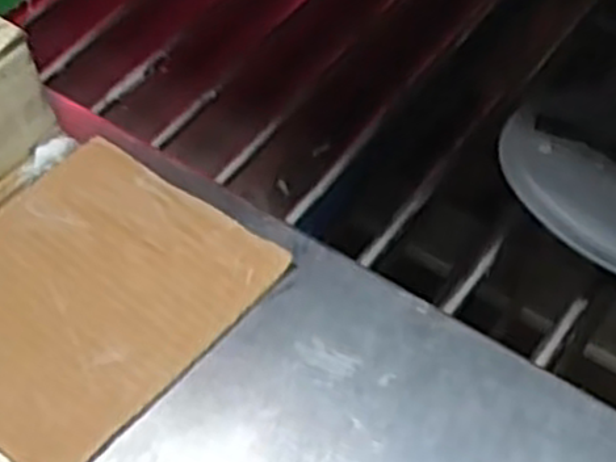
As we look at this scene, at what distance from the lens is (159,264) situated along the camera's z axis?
593mm

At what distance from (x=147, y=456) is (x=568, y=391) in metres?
0.230

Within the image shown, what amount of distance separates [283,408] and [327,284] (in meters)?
0.087

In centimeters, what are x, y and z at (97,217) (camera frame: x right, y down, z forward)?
(-13.4, -0.9, 61.6)

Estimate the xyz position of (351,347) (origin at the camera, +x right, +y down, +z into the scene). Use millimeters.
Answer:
(25, 66, 556)

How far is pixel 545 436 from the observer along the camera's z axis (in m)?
0.513

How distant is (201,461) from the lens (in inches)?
20.31

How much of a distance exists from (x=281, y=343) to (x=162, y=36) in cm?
40.7

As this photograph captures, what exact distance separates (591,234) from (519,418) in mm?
118

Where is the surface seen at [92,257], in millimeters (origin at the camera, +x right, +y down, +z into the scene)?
(-132, 16, 593)

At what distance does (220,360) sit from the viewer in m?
0.558

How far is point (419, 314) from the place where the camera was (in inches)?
22.15

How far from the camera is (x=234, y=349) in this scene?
1.846 ft

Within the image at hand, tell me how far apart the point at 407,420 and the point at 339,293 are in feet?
0.308

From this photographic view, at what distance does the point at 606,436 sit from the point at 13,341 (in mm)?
333

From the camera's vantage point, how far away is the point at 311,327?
0.568m

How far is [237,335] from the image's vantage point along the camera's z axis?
56.7 centimetres

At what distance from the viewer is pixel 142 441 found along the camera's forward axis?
1.733 ft
